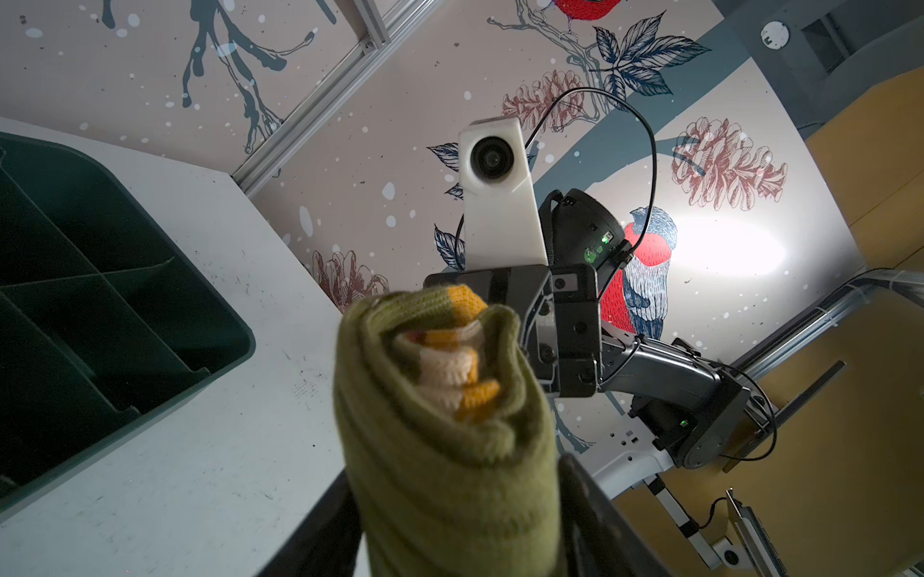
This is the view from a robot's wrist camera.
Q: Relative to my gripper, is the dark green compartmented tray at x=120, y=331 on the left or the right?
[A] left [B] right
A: [A] left
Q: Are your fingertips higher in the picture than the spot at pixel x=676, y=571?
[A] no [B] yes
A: [B] yes
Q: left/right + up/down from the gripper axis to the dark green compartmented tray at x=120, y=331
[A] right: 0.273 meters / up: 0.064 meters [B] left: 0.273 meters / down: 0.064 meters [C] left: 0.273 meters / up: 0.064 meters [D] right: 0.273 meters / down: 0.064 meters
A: [B] left: 0.273 meters / down: 0.064 meters
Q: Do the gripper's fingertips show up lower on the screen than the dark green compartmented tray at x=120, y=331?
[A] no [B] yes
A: [B] yes
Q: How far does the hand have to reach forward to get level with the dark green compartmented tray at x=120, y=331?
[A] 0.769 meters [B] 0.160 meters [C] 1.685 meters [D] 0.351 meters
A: [B] 0.160 meters
